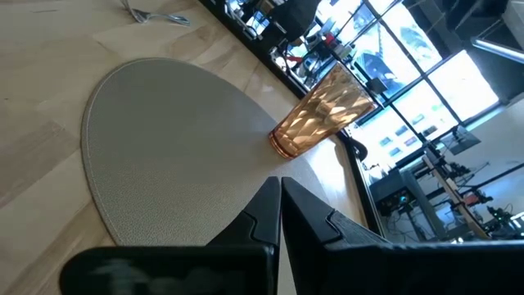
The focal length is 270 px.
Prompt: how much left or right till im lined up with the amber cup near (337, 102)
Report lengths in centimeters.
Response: Right 9.9 cm.

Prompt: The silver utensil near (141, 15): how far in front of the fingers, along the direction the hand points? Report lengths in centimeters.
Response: Approximately 34.1 cm.

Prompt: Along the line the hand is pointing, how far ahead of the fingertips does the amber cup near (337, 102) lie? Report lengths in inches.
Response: Approximately 11.1 in.

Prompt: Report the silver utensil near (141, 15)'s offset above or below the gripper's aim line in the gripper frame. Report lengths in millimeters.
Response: Up 100 mm.

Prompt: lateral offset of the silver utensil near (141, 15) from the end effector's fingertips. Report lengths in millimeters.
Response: Left 189 mm.

